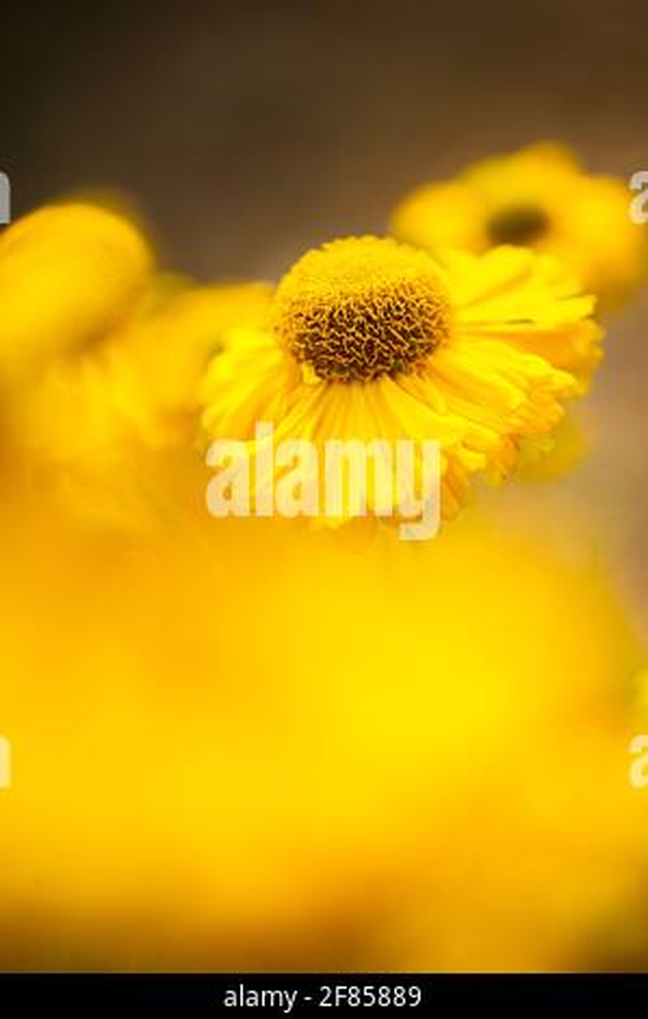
Relative to the camera, the spot at (523, 475) sits at a depth of 21.0 cm.
The flower center disc located at (363, 308) appears at a camera distance of 20.4 cm.
The actual distance between the spot at (44, 9) and the flower center disc located at (363, 308) is close to 5.3 cm.
Straight-line distance, the spot at (523, 475) to the spot at (391, 66): 5.1 cm.
Seen from the camera, the spot at (391, 66) lies at a depth of 21.3 cm.
